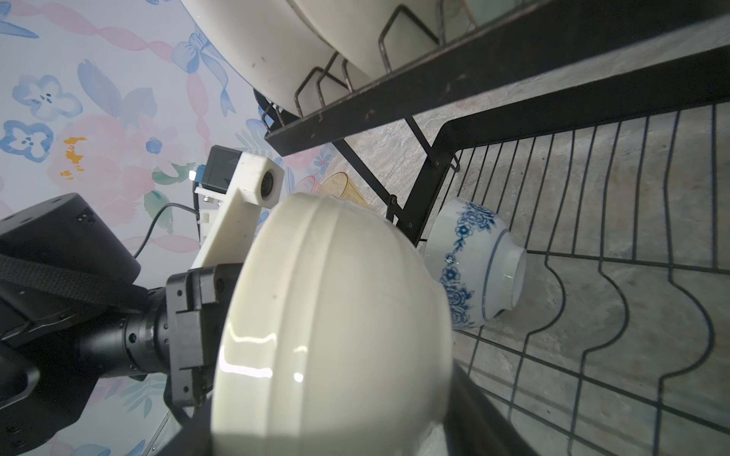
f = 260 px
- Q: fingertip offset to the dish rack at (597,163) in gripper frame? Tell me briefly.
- I'd say 0.266 meters right, 0.024 meters up and 0.201 meters forward.
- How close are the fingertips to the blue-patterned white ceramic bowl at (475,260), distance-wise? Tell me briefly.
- Distance is 0.136 meters.
